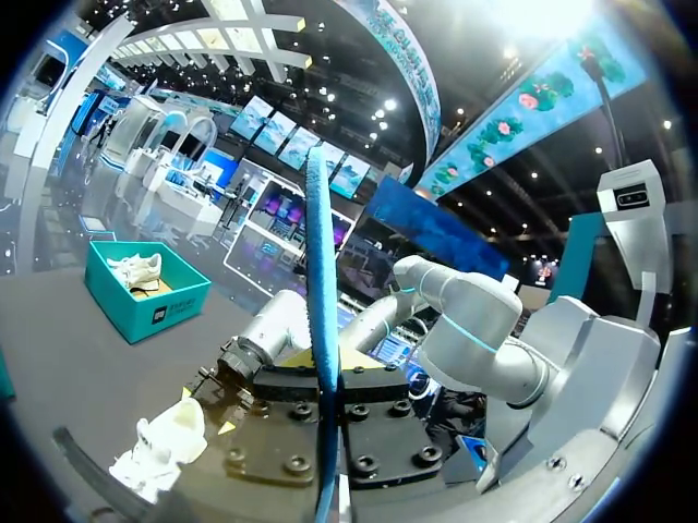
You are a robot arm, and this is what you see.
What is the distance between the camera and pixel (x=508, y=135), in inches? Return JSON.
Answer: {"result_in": 111}
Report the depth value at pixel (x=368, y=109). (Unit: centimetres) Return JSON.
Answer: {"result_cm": 503}
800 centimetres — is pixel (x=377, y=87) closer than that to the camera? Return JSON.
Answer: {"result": true}
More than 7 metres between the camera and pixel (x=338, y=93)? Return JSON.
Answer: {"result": false}
